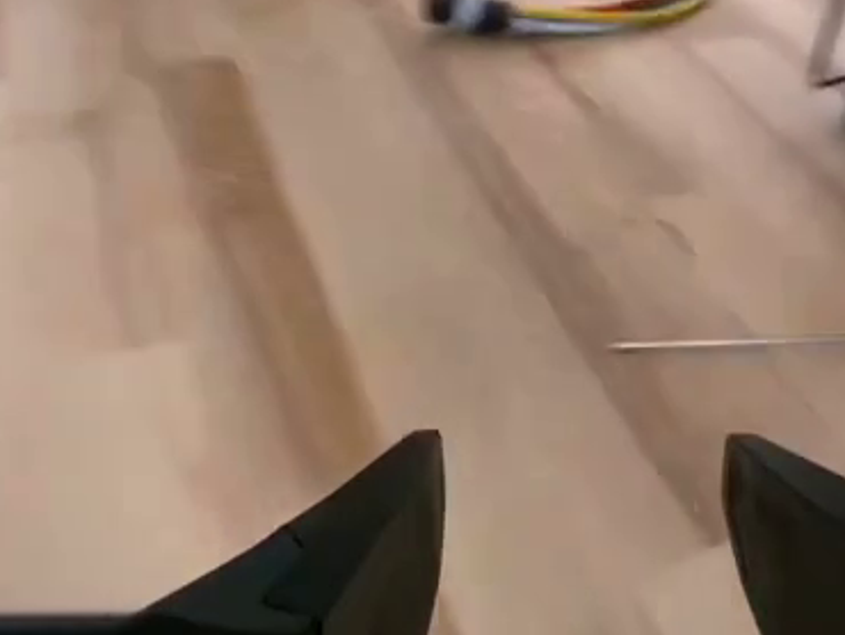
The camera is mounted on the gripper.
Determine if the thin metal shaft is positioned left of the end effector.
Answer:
No
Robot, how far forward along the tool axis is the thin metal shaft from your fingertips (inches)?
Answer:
5.3 inches
